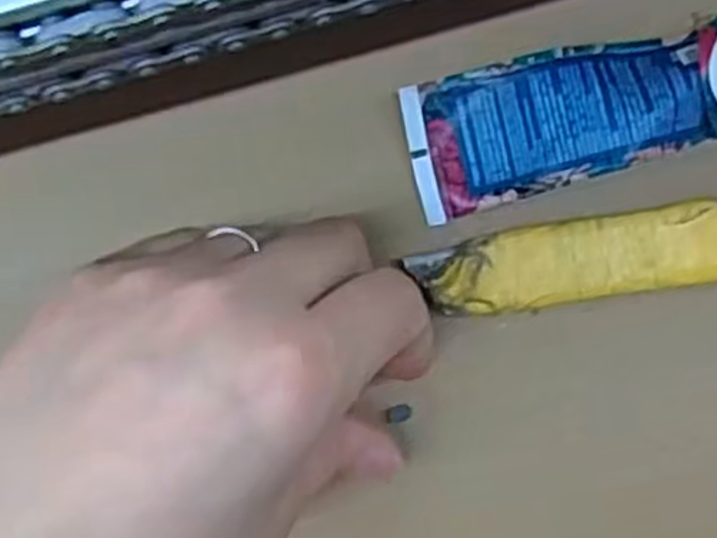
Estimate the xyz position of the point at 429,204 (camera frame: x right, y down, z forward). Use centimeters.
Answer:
(2.0, -1.7, 26.6)

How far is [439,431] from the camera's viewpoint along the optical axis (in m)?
0.266

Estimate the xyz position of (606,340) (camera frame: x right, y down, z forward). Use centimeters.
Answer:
(7.1, 2.1, 26.9)

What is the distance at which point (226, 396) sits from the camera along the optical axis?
185 millimetres

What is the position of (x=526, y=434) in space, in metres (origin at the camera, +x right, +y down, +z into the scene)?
(0.048, 0.048, 0.267)

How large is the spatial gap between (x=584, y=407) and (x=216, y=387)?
0.415ft

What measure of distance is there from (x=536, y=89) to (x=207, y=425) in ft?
0.447

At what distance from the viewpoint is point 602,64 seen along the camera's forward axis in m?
0.261

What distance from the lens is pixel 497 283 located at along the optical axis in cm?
26.1

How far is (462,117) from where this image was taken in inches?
10.42

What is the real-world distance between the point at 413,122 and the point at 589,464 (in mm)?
109

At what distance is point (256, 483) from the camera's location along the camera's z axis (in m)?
0.185

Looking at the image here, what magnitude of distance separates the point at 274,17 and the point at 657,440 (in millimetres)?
161

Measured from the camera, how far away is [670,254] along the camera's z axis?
0.853 ft

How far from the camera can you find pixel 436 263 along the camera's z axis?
0.264 metres

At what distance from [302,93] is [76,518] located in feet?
0.816

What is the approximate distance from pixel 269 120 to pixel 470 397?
0.554 ft

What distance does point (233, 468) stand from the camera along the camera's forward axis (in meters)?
0.182
